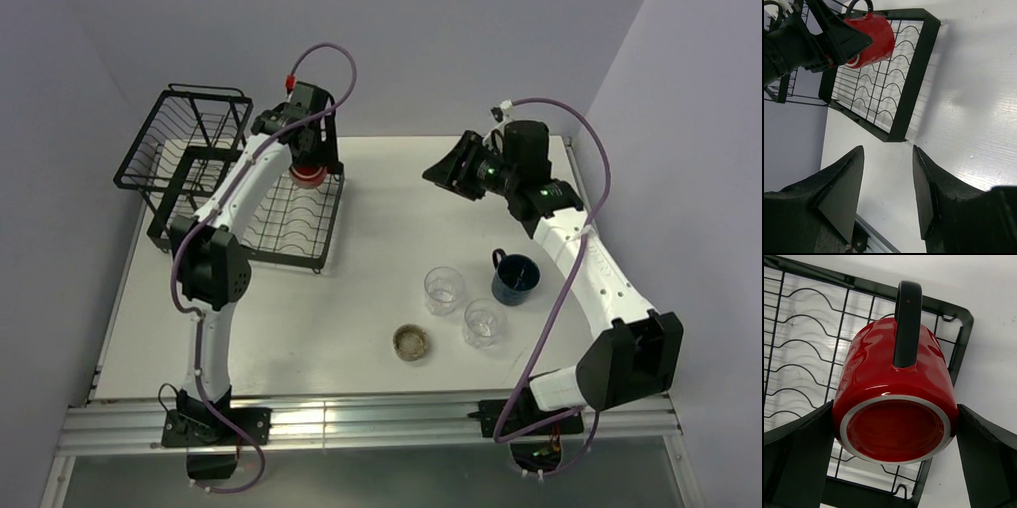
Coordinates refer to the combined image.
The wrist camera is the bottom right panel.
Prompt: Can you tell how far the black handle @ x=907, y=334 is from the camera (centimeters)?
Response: 11.3

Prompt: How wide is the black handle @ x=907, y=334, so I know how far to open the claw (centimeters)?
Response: 1.3

